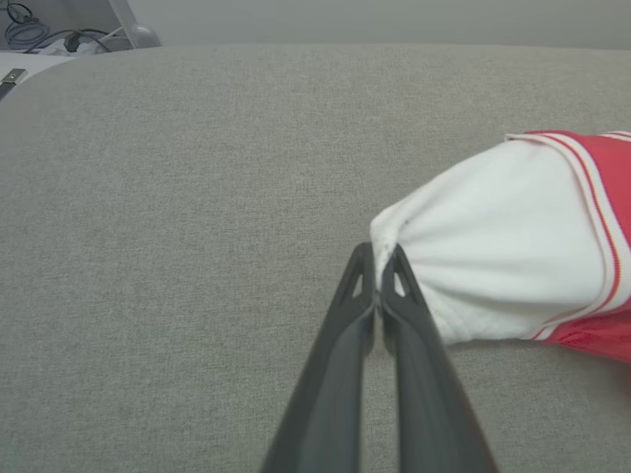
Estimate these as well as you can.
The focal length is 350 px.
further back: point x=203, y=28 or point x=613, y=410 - Point x=203, y=28
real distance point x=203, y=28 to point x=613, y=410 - 718 mm
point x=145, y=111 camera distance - 322 mm
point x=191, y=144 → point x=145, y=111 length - 67 mm
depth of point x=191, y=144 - 295 mm
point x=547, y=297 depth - 130 mm
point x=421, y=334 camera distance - 71 mm
